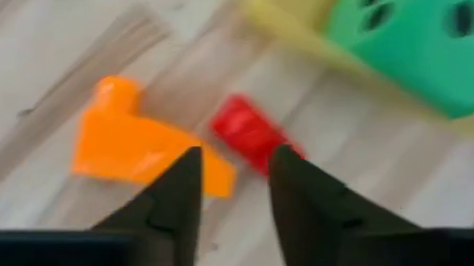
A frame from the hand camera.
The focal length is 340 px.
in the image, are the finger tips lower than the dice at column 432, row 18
Yes.
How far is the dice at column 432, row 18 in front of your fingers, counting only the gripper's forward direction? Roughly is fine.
0.07 m.
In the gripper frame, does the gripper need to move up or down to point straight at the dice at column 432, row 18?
Up.
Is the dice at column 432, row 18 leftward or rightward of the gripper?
Right.
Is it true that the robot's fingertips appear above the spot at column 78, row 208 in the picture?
Yes.
